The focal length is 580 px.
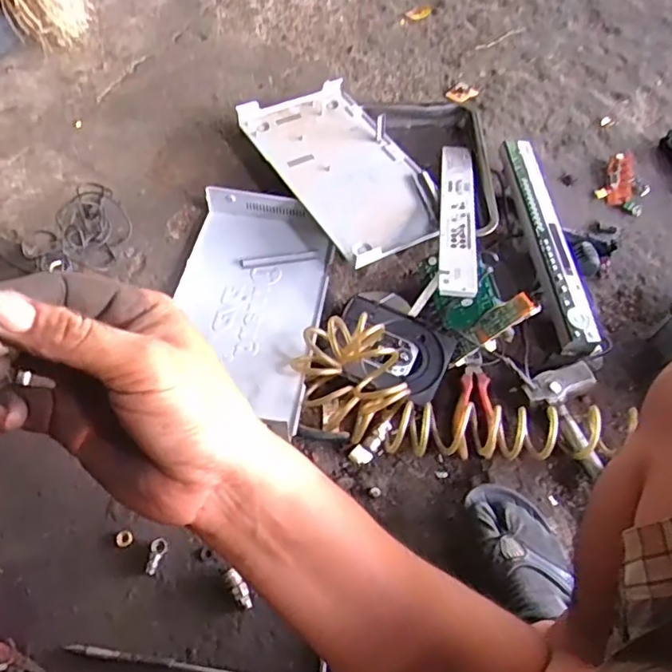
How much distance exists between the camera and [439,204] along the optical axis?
0.983 m

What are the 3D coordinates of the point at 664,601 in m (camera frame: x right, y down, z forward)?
(0.172, 0.139, 0.302)

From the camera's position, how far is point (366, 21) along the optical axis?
4.352ft

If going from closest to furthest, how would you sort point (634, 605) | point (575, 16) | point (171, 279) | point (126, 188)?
point (634, 605), point (171, 279), point (126, 188), point (575, 16)

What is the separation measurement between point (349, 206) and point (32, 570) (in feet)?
2.326

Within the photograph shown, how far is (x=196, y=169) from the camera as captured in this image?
1091 millimetres

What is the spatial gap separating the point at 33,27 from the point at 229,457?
1298 mm

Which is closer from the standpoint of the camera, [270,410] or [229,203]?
[270,410]

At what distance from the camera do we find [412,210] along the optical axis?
978mm

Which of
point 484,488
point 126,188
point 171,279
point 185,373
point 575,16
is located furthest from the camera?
point 575,16

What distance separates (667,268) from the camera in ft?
3.209

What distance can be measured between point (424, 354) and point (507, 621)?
0.528 m

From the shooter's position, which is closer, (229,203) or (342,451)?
(342,451)

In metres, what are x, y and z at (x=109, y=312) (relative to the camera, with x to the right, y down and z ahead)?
(-0.107, -0.011, 0.273)

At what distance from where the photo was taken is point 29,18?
1.179 metres

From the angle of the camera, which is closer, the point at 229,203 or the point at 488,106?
the point at 229,203

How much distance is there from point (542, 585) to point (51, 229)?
0.918 metres

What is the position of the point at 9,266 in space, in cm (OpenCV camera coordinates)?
(-53.5, -11.4, 94.4)

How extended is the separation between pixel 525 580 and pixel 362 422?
27.9 cm

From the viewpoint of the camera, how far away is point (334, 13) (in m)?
1.347

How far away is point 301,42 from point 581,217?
72.5 cm

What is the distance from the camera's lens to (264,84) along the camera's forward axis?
1.219 metres

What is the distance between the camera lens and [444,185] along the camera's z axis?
1016 mm
